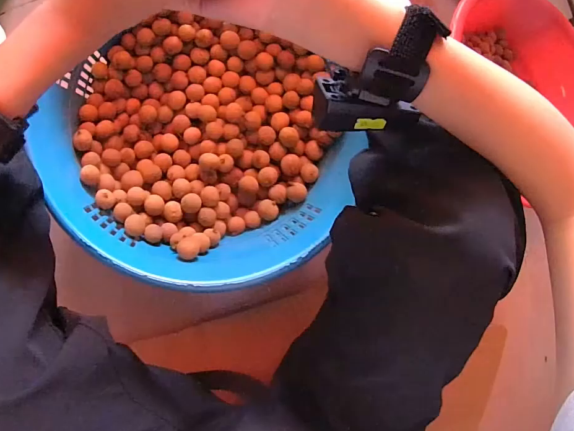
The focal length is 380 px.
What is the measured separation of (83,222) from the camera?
1.082 feet

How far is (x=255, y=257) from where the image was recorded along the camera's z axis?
379mm

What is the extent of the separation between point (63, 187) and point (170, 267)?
0.135 meters

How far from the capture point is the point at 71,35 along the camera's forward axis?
158mm

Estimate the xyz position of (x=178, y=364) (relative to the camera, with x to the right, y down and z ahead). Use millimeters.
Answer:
(-138, 198, 458)

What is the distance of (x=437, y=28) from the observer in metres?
0.167

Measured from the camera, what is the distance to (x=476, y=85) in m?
0.183

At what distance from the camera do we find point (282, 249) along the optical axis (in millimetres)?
383

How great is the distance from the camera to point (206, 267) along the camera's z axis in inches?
14.45

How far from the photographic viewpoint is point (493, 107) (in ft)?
0.606

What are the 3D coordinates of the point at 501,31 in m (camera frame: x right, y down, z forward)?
(0.400, -0.319, 0.549)

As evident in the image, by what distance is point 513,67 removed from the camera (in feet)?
1.865

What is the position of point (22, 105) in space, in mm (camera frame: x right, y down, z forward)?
(-134, -55, 154)
